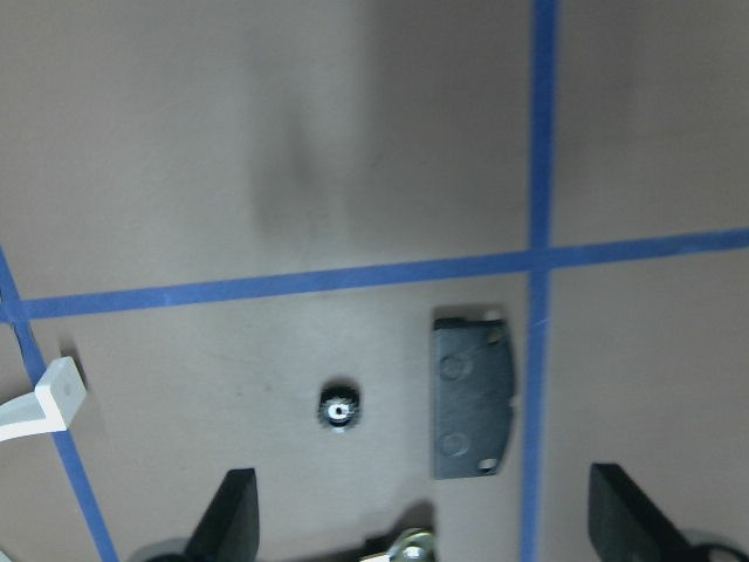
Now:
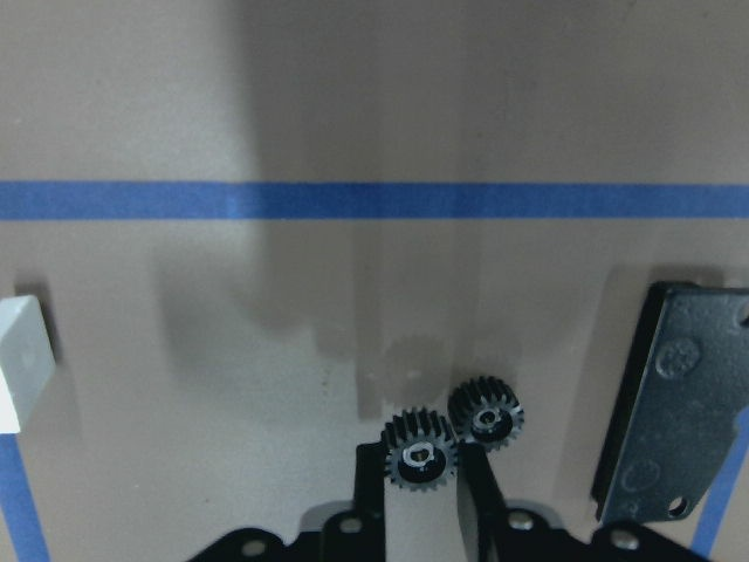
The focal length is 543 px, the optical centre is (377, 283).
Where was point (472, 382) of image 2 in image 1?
[329, 389]
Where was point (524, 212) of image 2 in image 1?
[339, 286]
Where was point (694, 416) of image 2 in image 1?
[479, 403]
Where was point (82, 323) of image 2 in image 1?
[98, 368]
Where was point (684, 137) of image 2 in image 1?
[428, 234]
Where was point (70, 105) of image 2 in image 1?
[77, 257]
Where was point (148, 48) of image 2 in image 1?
[111, 225]
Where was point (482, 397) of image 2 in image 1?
[332, 398]
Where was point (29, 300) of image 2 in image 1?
[67, 359]
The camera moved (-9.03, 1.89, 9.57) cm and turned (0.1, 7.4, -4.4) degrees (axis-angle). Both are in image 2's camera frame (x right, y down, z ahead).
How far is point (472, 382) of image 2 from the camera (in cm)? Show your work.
In image 1: (329, 389)
Lens distortion: small
With the camera's turn undone = (329, 389) rotated by (-0.1, -7.4, 4.4) degrees = (249, 385)
Parallax in x = 249 - 472 = -223 px
Pixels from centre = 249 - 377 = -128 px
Depth = (focal length * move right - pixels from centre * move ahead) / parallax = (543 * (-9.03) - (-128) * 9.57) / (-223) = (-4903.29 - (-1224.96)) / (-223) = -3678.33 / (-223) = 16.5 cm
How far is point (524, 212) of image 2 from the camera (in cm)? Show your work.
In image 1: (339, 286)
Lens distortion: small
With the camera's turn undone = (339, 286) rotated by (-0.1, -7.4, 4.4) degrees = (267, 281)
Parallax in x = 267 - 524 = -257 px
Pixels from centre = 267 - 377 = -110 px
Depth = (focal length * move right - pixels from centre * move ahead) / parallax = (543 * (-9.03) - (-110) * 9.57) / (-257) = (-4903.29 - (-1052.7)) / (-257) = -3850.59 / (-257) = 15.0 cm
